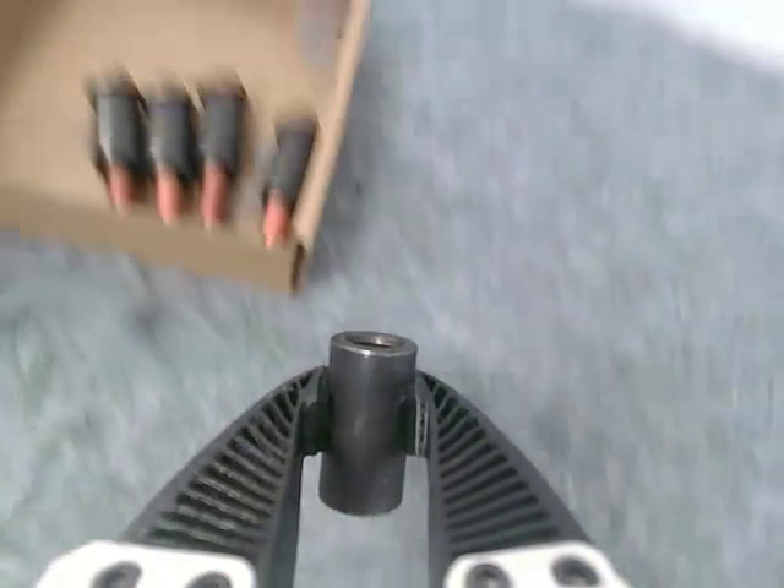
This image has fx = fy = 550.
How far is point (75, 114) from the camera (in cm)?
25.4
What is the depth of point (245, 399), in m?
0.197
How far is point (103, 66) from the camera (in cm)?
27.1
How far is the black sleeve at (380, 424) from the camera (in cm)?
12.1
